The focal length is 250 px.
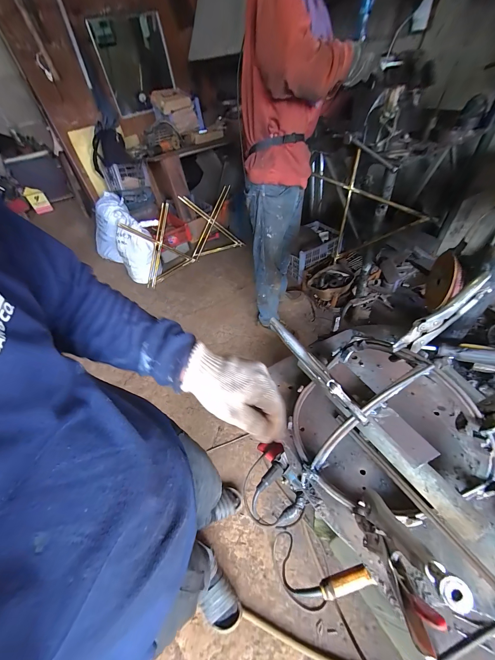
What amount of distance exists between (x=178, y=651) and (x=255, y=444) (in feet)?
2.225

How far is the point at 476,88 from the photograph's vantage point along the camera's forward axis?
132.0cm

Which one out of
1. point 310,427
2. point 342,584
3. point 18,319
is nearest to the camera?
point 18,319

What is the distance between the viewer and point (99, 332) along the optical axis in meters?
0.301

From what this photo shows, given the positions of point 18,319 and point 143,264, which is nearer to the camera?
point 18,319

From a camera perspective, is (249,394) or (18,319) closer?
(18,319)

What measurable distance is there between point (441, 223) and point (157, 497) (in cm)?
219.5

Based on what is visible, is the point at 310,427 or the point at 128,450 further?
the point at 310,427

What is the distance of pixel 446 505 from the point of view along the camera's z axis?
284 millimetres

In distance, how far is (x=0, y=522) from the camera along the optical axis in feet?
0.506

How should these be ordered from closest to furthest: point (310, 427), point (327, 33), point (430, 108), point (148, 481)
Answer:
point (148, 481) → point (310, 427) → point (327, 33) → point (430, 108)

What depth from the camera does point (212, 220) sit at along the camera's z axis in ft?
7.457

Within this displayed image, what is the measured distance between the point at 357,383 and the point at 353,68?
1.141 metres

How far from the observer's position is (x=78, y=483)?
0.197 metres

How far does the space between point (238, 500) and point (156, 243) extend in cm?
186.8

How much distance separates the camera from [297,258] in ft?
6.098

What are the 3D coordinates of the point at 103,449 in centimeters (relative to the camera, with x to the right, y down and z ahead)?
(-12.8, 10.7, 22.3)

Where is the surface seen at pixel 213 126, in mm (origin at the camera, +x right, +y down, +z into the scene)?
(-286, -1714, 2185)

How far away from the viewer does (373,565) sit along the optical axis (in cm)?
27.9

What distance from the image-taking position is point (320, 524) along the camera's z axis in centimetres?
95.1

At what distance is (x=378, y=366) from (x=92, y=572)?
47.4 centimetres

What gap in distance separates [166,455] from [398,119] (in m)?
1.394

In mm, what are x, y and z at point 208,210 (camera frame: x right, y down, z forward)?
(-369, -1118, 2406)
